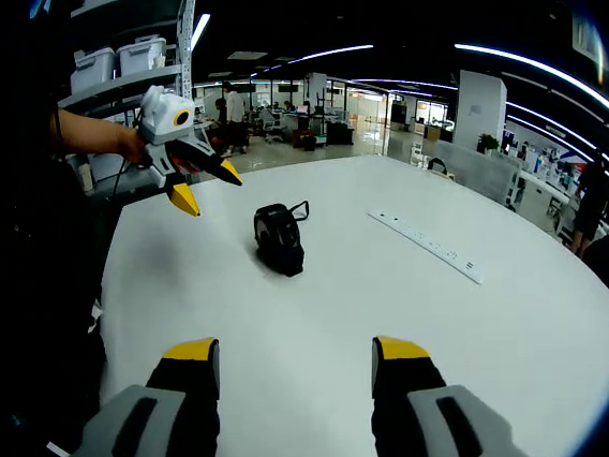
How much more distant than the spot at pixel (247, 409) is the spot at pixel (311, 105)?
around 532.8 centimetres

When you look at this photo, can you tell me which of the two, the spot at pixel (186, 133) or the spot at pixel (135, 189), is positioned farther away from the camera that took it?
the spot at pixel (135, 189)

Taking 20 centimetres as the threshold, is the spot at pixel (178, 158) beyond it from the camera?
yes

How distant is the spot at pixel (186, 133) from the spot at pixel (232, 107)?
around 377.3 centimetres

